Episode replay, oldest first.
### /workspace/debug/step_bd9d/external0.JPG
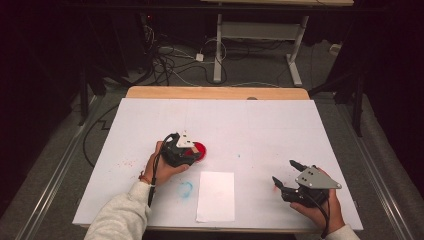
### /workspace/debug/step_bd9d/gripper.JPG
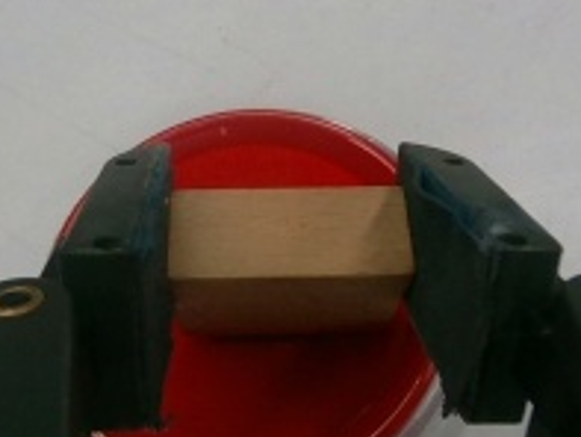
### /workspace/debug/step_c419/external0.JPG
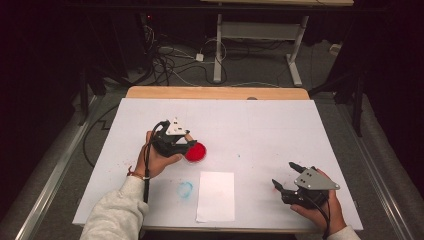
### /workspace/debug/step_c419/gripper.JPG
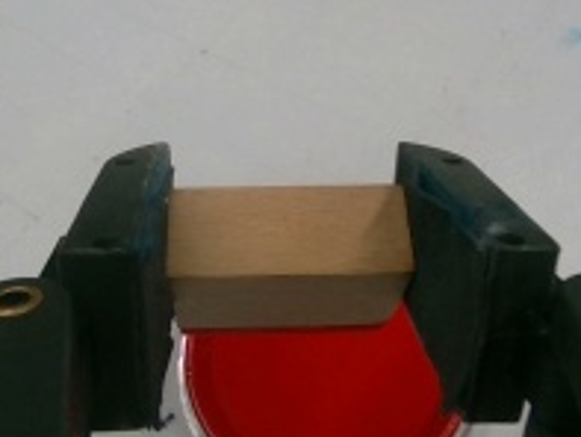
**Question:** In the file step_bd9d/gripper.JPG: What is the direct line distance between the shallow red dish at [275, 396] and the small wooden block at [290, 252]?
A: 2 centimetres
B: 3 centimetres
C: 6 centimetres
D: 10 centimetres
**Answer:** B

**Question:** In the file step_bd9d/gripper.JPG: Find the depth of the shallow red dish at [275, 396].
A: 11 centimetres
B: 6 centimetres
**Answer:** A

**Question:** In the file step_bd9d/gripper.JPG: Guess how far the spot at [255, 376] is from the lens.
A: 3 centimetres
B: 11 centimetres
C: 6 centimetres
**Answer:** B

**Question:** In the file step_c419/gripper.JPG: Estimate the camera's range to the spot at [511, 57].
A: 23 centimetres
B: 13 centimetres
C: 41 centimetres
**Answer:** A

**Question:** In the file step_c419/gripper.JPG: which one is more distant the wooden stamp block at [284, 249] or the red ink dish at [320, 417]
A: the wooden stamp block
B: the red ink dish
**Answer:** B

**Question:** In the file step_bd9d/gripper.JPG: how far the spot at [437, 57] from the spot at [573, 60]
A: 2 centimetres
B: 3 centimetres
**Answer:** B

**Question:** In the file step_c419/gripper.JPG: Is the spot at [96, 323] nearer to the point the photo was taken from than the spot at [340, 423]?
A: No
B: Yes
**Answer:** B

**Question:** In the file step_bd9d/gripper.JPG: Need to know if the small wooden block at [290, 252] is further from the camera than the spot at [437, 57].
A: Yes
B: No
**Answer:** B

